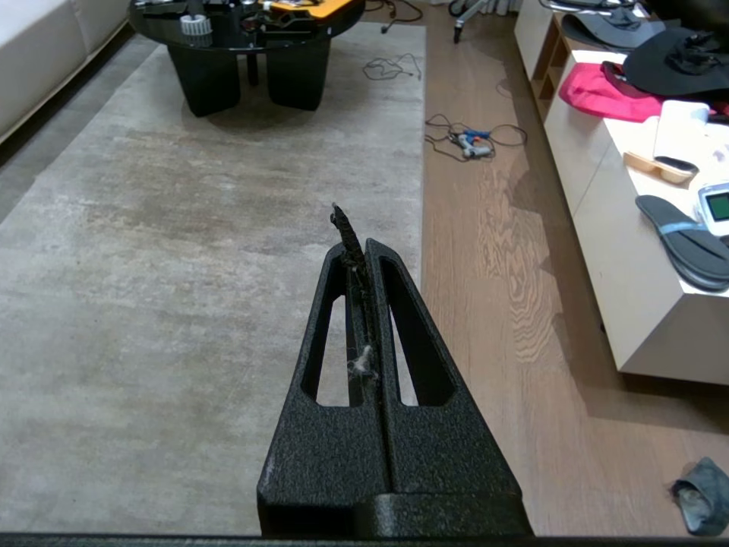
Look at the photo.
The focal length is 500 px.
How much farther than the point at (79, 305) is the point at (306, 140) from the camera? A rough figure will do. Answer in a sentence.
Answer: Depth difference is 0.7 metres.
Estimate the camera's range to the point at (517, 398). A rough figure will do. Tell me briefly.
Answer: Estimated at 1.3 metres.
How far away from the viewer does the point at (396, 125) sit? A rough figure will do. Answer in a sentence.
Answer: The point at (396, 125) sits about 2.2 metres away.
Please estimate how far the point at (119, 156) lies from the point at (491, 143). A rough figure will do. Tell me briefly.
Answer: Around 1.5 metres.
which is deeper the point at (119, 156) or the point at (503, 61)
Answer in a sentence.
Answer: The point at (503, 61) is the more distant one.
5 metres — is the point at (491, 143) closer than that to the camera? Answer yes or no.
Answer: Yes
